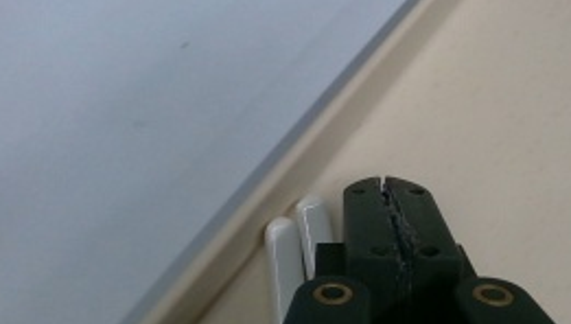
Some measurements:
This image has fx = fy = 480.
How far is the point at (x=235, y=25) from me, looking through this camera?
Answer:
14.4cm
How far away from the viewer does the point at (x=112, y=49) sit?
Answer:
14.0cm
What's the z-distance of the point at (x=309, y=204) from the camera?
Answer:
11.2cm
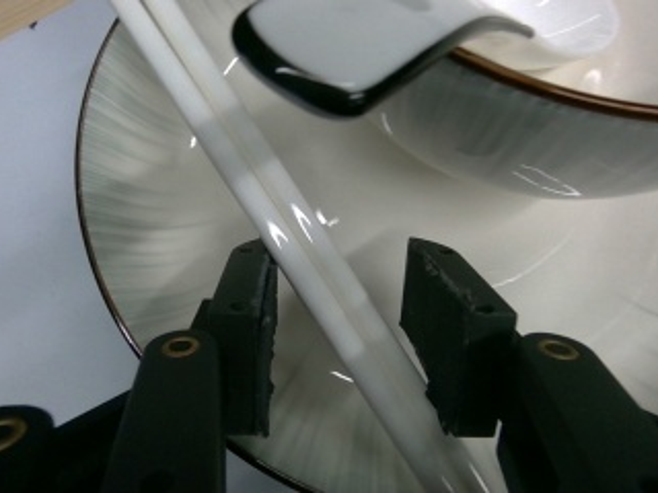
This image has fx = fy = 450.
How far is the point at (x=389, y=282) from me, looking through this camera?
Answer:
12.4cm
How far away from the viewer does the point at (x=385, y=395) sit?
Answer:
7.8cm
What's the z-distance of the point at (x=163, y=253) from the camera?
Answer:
11.4cm
